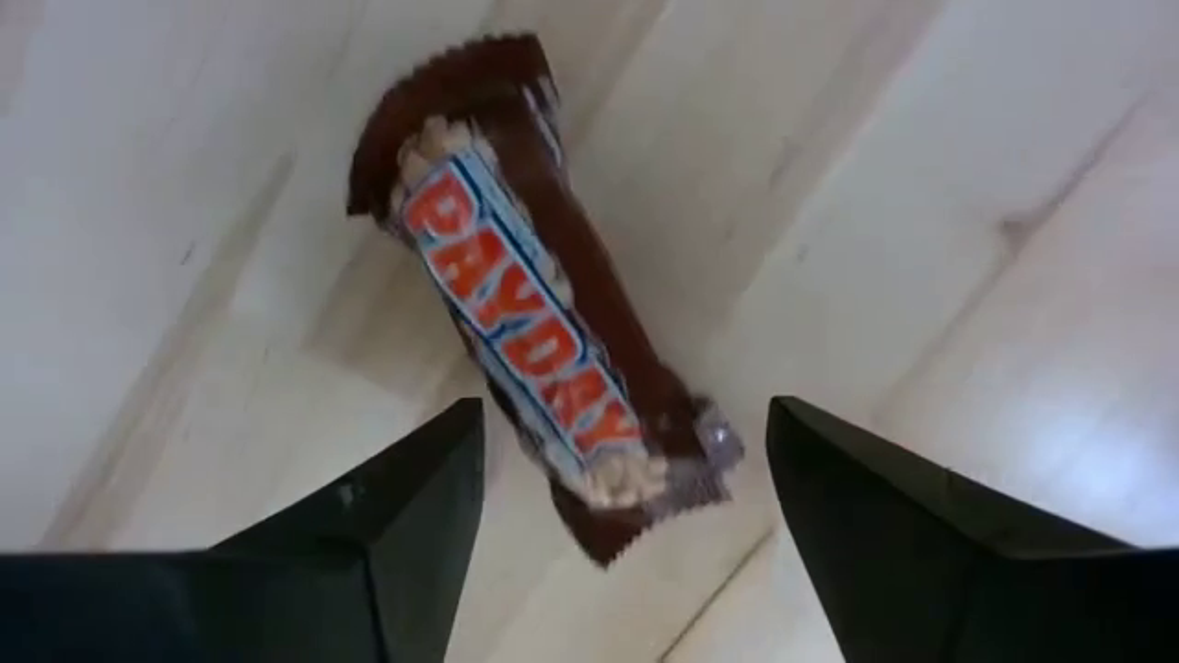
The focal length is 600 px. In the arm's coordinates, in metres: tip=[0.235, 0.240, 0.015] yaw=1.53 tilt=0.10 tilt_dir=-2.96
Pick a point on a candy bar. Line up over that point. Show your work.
Candy bar: at (535, 360)
Spot straight below the gripper: (643, 431)
Gap right in the image ~ -0.020 m
Gap up in the image ~ 0.015 m
Image right, in the arm's axes = (cos(yaw), sin(yaw)) = (cos(1.53), sin(1.53)) = (0.041, 0.999)
Image up, in the arm's axes = (-sin(yaw), cos(yaw)) = (-0.999, 0.041)
Move = gap right * image right + gap up * image up = -0.020 * (0.041, 0.999) + 0.015 * (-0.999, 0.041) = (-0.016, -0.019) m
New position = tip + move = (0.235, 0.240) + (-0.016, -0.019) = (0.219, 0.221) m
Distance to move = sqrt((-0.016)**2 + (-0.019)**2) = 0.025 m
Lined up before the move (within 0.02 m)? 0.025 >= 0.02, so no
